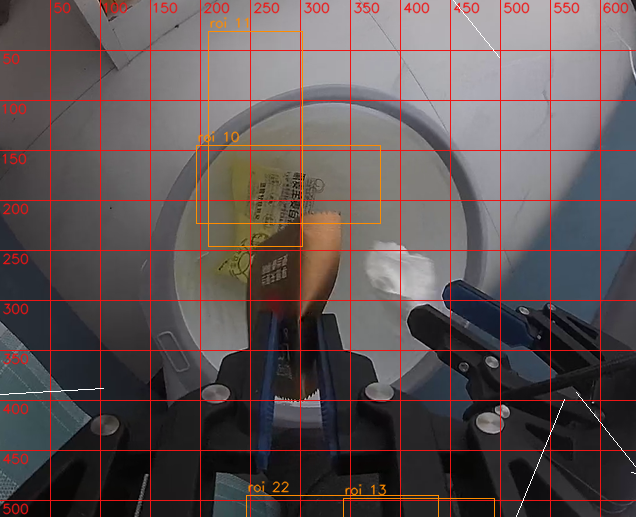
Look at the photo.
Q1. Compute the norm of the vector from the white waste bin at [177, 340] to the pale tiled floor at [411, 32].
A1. 45.8 cm

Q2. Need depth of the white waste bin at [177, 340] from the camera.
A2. 16.2 cm

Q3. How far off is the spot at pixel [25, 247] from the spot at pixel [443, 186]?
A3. 40.4 cm

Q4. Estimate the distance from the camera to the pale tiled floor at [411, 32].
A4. 40.0 cm

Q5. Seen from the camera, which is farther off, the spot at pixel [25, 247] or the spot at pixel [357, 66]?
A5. the spot at pixel [357, 66]

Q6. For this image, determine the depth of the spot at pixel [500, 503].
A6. 4.6 cm

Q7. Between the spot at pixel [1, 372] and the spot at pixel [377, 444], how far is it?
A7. 17.0 cm

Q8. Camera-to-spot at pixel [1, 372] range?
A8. 11.5 cm

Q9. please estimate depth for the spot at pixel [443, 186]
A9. 21.1 cm

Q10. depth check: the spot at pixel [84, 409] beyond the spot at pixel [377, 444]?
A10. yes

